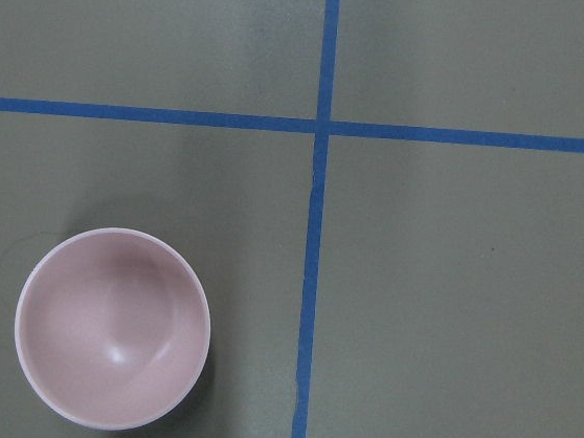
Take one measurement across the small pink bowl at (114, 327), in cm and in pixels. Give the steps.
Real size ≈ 12.1 cm
Edge pixels: (15, 329), (210, 329)
Apparent size = 210 − 15 = 195 px
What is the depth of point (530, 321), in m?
0.337
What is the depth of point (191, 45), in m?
0.361
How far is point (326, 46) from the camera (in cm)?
35.6
